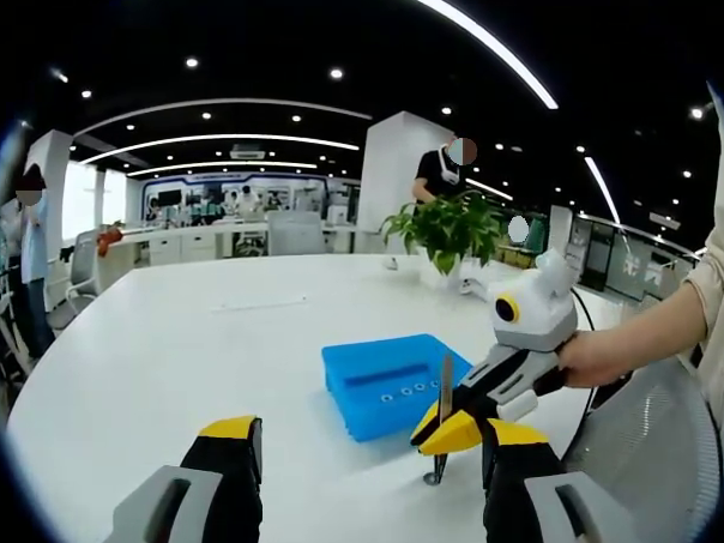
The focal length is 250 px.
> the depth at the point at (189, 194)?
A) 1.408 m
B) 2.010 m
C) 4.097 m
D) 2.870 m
C
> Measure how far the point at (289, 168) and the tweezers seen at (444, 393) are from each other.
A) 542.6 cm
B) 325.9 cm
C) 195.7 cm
A
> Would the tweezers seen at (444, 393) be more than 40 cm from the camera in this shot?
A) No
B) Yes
A
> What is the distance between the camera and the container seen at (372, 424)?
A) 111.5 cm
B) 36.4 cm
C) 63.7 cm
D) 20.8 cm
D
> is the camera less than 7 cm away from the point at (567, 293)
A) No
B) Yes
A
